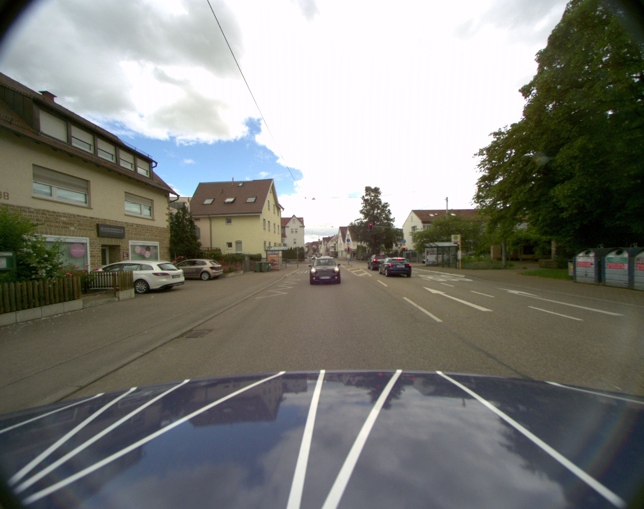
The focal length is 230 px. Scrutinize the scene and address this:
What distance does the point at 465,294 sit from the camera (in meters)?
10.2

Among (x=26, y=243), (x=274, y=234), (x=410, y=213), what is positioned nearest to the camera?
(x=26, y=243)

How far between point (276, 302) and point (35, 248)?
269 inches

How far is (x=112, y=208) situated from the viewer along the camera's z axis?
13.5 meters

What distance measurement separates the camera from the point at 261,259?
91.3ft

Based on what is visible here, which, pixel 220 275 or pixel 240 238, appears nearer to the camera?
pixel 220 275

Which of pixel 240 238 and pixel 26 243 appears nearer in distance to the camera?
pixel 26 243

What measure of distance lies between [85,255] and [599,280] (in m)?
24.8

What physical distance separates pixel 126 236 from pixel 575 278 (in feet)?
82.1

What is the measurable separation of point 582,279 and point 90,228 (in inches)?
979

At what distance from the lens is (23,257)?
5851 mm

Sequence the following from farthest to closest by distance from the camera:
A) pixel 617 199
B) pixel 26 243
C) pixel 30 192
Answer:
1. pixel 617 199
2. pixel 30 192
3. pixel 26 243

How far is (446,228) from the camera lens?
26476 mm

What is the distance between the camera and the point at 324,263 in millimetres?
14733

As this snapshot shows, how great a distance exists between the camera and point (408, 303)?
321 inches

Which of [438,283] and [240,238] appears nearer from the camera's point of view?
[438,283]

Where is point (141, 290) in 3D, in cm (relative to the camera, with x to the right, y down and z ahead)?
(-798, 147, 994)

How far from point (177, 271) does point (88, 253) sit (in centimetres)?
544

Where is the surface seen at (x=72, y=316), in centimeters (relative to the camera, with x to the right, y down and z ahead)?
(-741, 174, 668)

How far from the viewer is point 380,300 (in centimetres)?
872

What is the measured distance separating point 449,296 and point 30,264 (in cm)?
1364

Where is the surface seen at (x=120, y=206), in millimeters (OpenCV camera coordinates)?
(-12550, -3123, 14002)

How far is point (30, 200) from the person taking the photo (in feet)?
32.0
